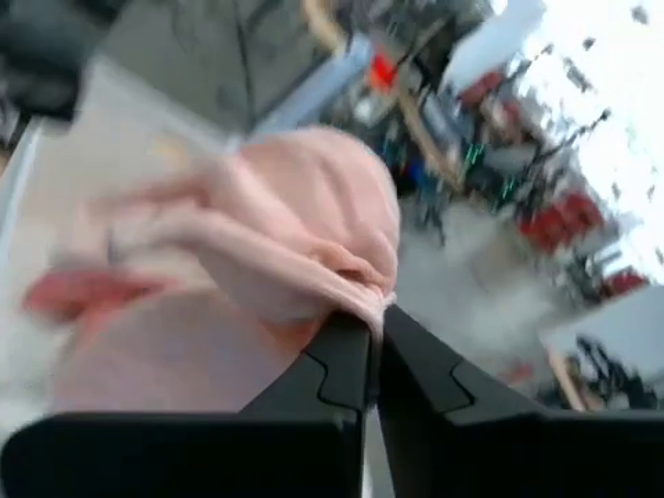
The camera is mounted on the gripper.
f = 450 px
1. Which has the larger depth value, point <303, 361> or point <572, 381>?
Point <572, 381>
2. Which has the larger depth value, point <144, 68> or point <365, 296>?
Point <144, 68>
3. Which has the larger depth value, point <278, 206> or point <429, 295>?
Point <429, 295>
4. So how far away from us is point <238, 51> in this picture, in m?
~3.22 m
